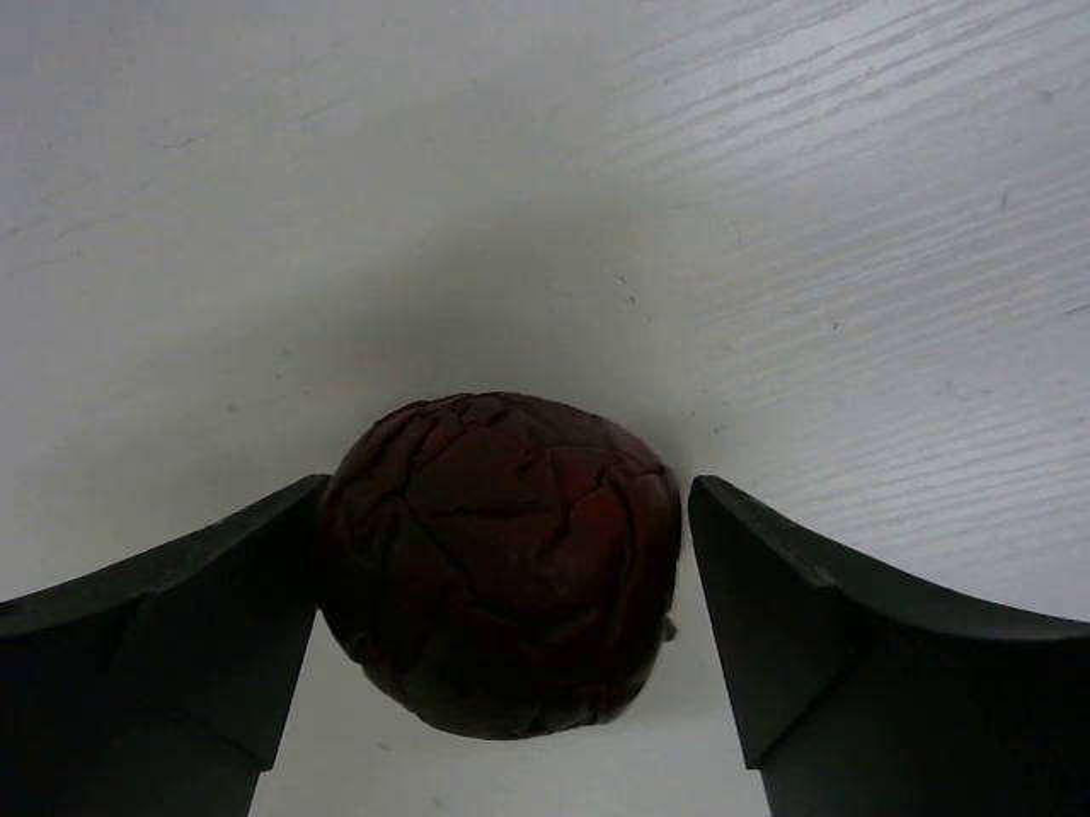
At what distance from the camera does the maroon fruit located at column 498, row 548 appear?
10.8cm
What does the maroon fruit located at column 498, row 548 measure across?
6.4cm
